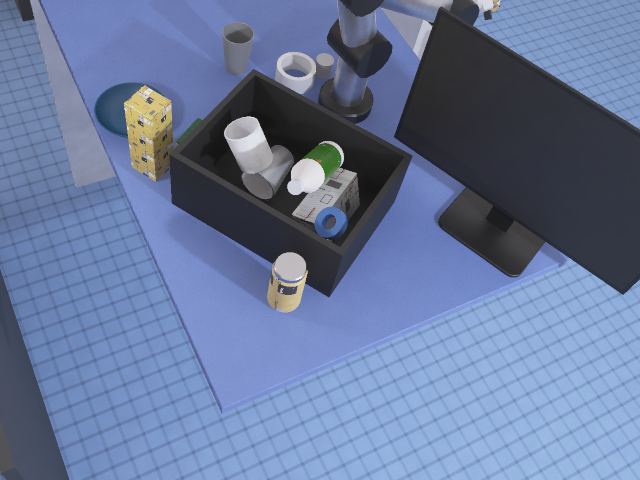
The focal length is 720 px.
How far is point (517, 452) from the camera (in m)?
2.348
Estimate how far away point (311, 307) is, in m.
1.473
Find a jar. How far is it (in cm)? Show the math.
Location: (287, 282)
Endpoints: (270, 278), (303, 285)
Span in pixels = sqrt((303 - 270)**2 + (285 - 278)**2) = 34 px
Physical span ~ 6.5 cm
Depth = focal length * physical span / span in pixels = 720 * 6.5 / 34 = 137.6 cm
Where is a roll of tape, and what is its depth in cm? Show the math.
Location: (325, 217)
Endpoints: (322, 236), (339, 210)
Span in pixels = sqrt((339 - 322)**2 + (236 - 210)**2) = 31 px
Physical span ~ 6.3 cm
Depth = focal length * physical span / span in pixels = 720 * 6.3 / 31 = 146.3 cm
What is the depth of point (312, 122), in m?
1.577
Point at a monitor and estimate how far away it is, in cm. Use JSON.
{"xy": [524, 157], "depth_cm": 144.1}
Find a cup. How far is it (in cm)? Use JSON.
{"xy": [270, 174], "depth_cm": 153.7}
